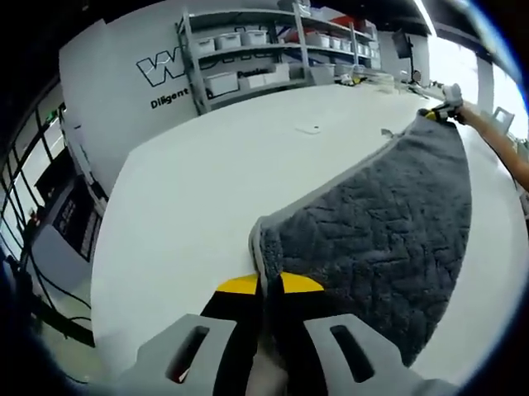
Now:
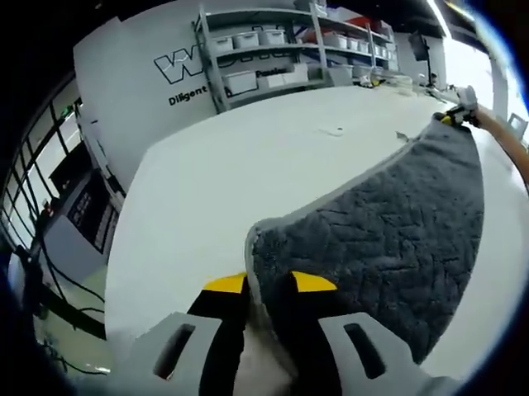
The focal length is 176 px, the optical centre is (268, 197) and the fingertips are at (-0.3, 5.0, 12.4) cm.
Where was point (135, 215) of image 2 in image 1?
[120, 218]
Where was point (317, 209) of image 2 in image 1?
[305, 207]
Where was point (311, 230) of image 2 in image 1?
[299, 228]
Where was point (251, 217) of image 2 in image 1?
[240, 217]
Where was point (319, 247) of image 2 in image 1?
[308, 245]
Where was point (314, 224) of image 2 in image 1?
[302, 222]
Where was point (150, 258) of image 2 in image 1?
[135, 261]
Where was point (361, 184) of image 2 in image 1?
[347, 180]
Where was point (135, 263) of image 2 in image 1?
[121, 267]
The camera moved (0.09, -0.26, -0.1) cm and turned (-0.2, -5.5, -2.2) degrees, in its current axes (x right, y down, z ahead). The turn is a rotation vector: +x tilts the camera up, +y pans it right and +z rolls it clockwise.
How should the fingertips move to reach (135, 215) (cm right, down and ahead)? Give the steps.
In image 1: (120, 218)
Lens distortion: too large to triangulate
Estimated depth: about 23.9 cm
Right of the camera: about -22.8 cm
Down from the camera: about 3.1 cm
Offset = (right, down, depth) - fingertips = (-22.8, 3.1, 23.9) - (-0.3, 5.0, 12.4) = (-22.5, -1.9, 11.5) cm
Between the fingers? no
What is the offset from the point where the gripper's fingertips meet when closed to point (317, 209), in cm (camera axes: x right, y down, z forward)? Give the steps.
In image 1: (305, 207)
Lens distortion: small
Without the rotation = (305, 207) rotated by (0.2, 5.5, 2.2) degrees = (323, 208)
Disparity in x = 323 - 317 = 6 px, too small to triangulate
Estimated depth: about 16.2 cm
Right of the camera: about 4.7 cm
Down from the camera: about 1.1 cm
Offset = (right, down, depth) - fingertips = (4.7, 1.1, 16.2) - (-0.3, 5.0, 12.4) = (5.0, -3.9, 3.8) cm
Between the fingers? no
